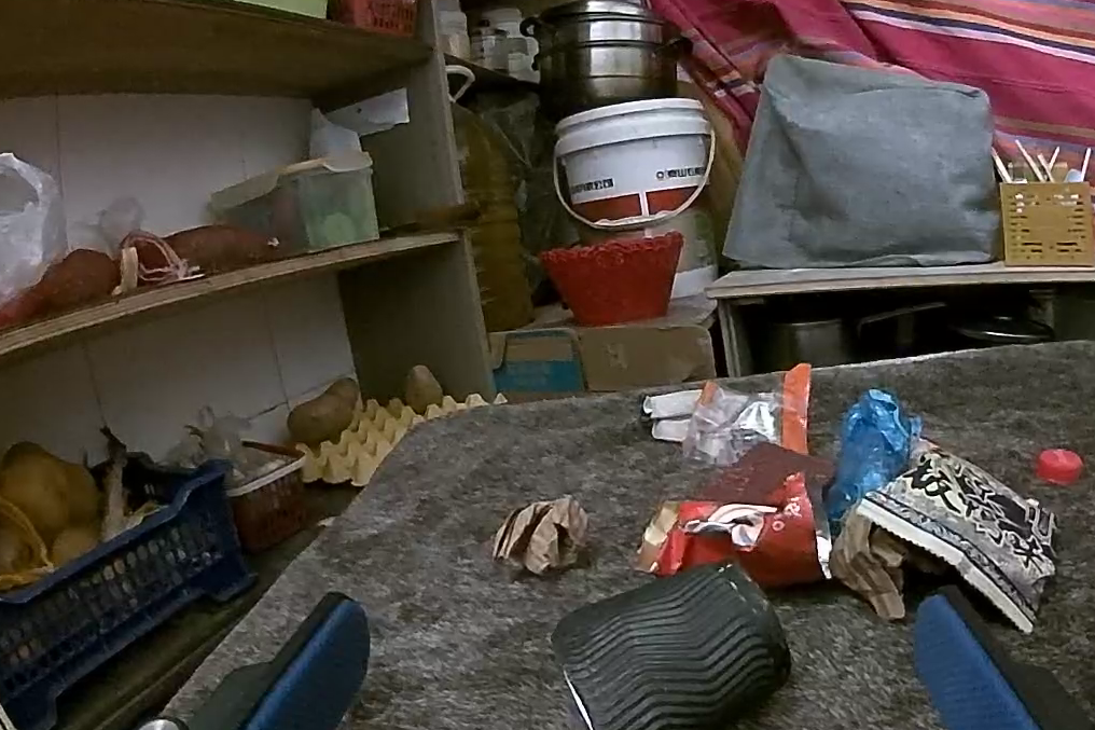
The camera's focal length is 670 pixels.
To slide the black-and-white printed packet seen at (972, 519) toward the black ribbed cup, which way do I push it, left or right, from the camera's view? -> left
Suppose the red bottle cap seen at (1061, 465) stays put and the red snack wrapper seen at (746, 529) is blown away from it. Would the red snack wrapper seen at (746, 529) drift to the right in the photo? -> no
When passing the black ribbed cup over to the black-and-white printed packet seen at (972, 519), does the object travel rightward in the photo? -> yes
